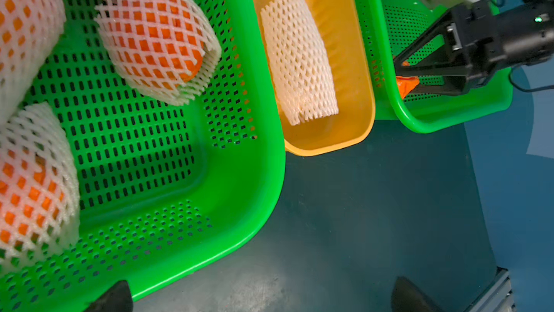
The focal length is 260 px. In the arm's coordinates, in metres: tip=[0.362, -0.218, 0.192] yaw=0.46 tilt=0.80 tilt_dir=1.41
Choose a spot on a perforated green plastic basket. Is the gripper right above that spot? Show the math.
Perforated green plastic basket: pixel (183, 171)
Spot straight below the gripper: (184, 225)
Error right in the image ≈ 0.012 m
Error up in the image ≈ 0.038 m
Image right, in the arm's axes = (cos(yaw), sin(yaw)) = (cos(0.46), sin(0.46)) = (0.896, 0.444)
Image up, in the arm's axes = (-sin(yaw), cos(yaw)) = (-0.444, 0.896)
Move = error right · image right + error up · image up = 0.012 · (0.896, 0.444) + 0.038 · (-0.444, 0.896) = (-0.006, 0.039) m
New position = tip + move = (0.362, -0.218) + (-0.006, 0.039) = (0.356, -0.179) m
Length of the move = √((-0.006)² + 0.039²) = 0.039 m
Lined up (within 0.02 m)? 0.039 ≥ 0.02, so no
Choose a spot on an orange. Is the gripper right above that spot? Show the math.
Orange: pixel (149, 38)
Spot straight below the gripper: (184, 225)
Error right in the image ≈ -0.034 m
Error up in the image ≈ 0.126 m
Image right, in the arm's axes = (cos(yaw), sin(yaw)) = (cos(0.46), sin(0.46)) = (0.896, 0.444)
Image up, in the arm's axes = (-sin(yaw), cos(yaw)) = (-0.444, 0.896)
Move = error right · image right + error up · image up = -0.034 · (0.896, 0.444) + 0.126 · (-0.444, 0.896) = (-0.086, 0.098) m
New position = tip + move = (0.362, -0.218) + (-0.086, 0.098) = (0.276, -0.120) m
Length of the move = √((-0.086)² + 0.098²) = 0.130 m
Lined up (within 0.02 m)? 0.130 ≥ 0.02, so no
